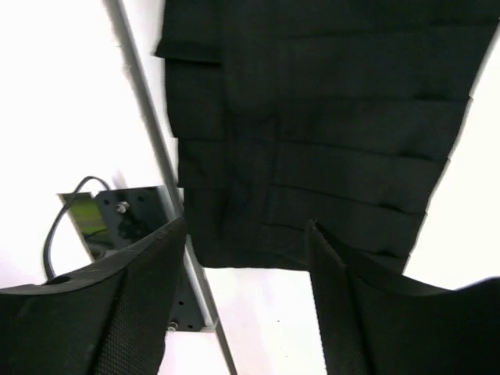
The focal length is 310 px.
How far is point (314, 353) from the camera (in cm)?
38.4
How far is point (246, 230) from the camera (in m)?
0.290
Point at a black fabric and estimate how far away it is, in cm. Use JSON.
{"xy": [320, 109], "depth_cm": 22.7}
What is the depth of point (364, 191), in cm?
24.5
